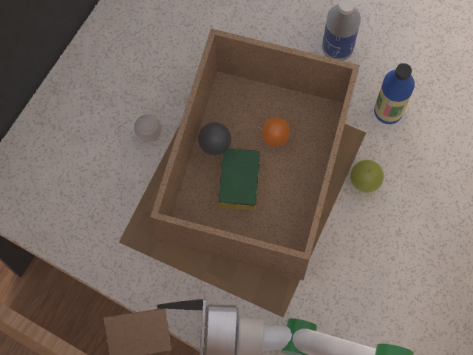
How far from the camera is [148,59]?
1.997 meters

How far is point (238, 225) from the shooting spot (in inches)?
73.70

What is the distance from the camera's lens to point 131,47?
6.582ft

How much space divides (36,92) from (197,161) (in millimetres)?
379

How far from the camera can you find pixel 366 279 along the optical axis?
184.0 cm

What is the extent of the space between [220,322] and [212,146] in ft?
1.160

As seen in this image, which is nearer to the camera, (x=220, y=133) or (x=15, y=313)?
(x=15, y=313)

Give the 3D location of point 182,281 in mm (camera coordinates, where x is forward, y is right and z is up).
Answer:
(1842, -107, -205)

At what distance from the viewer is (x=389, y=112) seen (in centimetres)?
188.5

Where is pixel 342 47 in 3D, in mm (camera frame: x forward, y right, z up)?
(1930, 220, 269)

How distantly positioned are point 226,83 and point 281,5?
0.223 m

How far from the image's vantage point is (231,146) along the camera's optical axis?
1926 mm

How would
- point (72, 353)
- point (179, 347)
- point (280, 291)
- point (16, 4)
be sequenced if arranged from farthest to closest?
point (179, 347) → point (280, 291) → point (16, 4) → point (72, 353)

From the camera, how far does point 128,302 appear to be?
182.9 cm

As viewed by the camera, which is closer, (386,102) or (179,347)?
(386,102)

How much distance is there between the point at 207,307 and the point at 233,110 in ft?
1.498

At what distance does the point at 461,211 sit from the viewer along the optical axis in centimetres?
188.3
